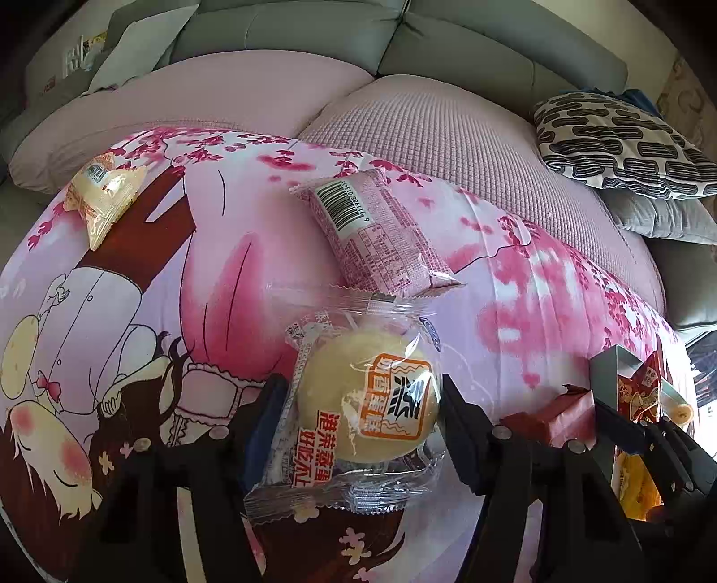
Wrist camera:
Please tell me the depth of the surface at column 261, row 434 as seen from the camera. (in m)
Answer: 0.078
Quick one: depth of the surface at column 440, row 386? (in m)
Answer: 0.098
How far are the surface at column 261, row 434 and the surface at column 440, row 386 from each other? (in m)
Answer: 0.066
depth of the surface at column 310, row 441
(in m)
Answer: 0.080
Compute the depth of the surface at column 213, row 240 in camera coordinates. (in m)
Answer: 0.145
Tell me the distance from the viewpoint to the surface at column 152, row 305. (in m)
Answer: 0.117
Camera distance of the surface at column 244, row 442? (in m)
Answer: 0.070
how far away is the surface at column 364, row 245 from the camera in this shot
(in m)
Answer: 0.136
